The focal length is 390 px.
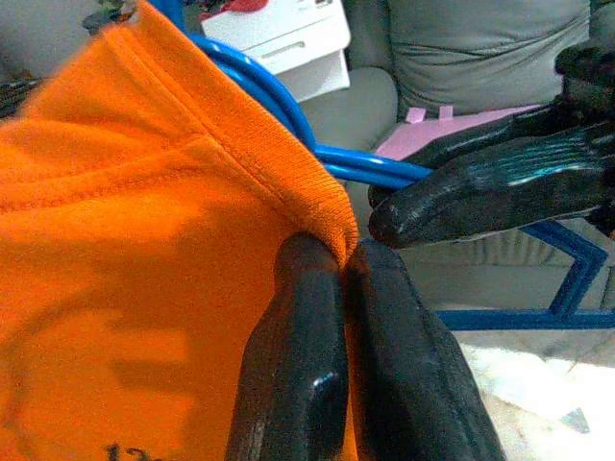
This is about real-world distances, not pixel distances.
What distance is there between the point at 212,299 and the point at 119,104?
0.060 meters

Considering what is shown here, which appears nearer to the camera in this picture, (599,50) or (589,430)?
(599,50)

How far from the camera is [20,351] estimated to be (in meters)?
0.140

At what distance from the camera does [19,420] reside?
0.520ft

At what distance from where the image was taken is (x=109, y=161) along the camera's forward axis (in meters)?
0.107

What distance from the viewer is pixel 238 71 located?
104 mm

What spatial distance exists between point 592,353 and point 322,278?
1.035 meters

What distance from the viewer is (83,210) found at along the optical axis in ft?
0.362

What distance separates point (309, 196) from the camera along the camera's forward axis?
8.8 cm

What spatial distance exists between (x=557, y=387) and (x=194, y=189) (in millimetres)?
957

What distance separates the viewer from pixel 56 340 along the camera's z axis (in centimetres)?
13.7

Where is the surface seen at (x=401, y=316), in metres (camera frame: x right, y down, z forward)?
(0.016, 0.015, 0.066)

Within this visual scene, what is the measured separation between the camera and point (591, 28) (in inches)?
36.01

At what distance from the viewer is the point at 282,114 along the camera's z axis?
0.355ft

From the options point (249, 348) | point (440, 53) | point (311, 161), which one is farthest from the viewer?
point (440, 53)

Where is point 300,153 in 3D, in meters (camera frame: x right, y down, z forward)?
(-0.002, -0.017, 0.089)

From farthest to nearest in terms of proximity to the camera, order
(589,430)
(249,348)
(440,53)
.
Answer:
(440,53) > (589,430) > (249,348)

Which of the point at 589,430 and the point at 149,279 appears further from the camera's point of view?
the point at 589,430

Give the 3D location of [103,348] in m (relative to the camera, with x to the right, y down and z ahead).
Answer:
(-0.073, 0.042, 0.136)

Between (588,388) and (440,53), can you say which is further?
(440,53)

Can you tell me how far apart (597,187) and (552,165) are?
0.017m

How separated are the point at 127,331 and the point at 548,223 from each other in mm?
157

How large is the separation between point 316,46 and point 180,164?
98.7 centimetres
